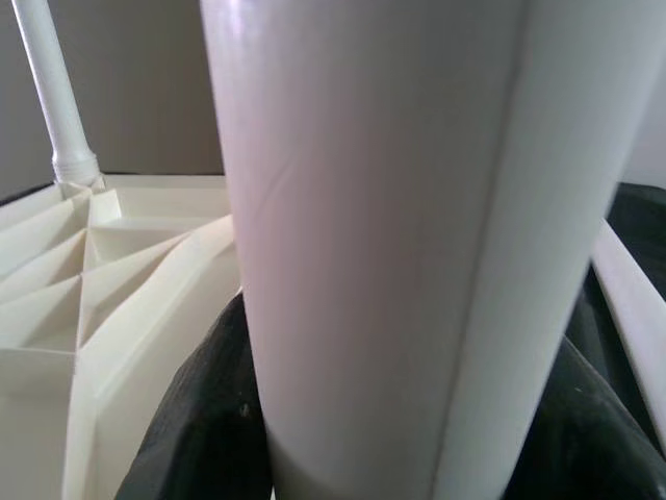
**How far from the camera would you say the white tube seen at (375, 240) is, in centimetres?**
Around 4.7 centimetres.

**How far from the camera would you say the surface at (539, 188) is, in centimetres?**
Around 4.5 centimetres.

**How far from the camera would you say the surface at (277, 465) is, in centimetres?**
Around 6.2 centimetres.

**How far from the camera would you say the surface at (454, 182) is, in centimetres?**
Around 4.3 centimetres.

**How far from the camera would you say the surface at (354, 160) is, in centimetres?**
Around 4.4 centimetres.

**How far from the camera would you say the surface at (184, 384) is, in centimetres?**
Around 6.0 centimetres.

